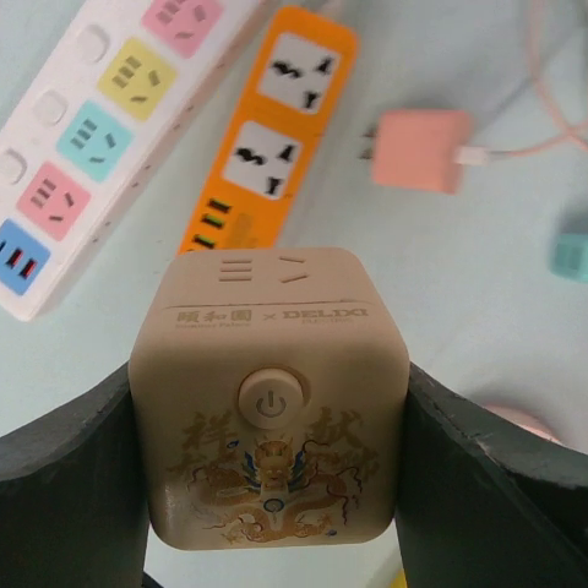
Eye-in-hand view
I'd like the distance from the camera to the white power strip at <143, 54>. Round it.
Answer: Approximately 29 centimeters.
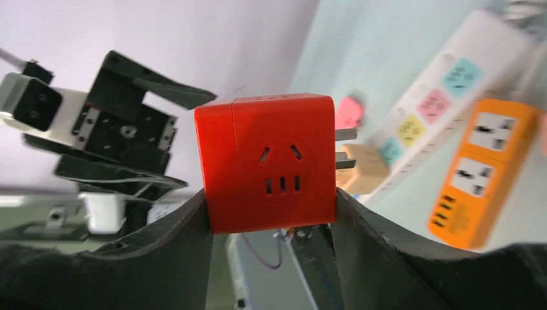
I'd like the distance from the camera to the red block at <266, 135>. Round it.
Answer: Approximately 12 centimeters.
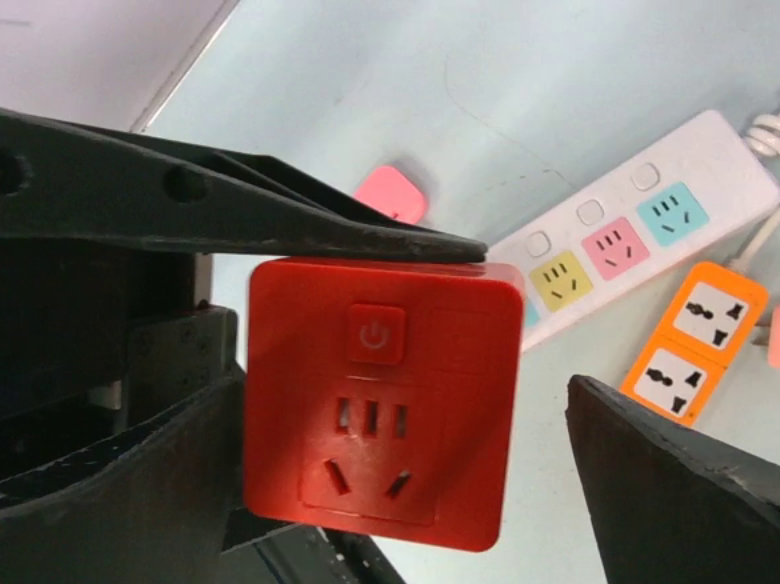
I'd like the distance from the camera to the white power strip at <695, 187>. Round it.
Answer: Approximately 37 centimeters.
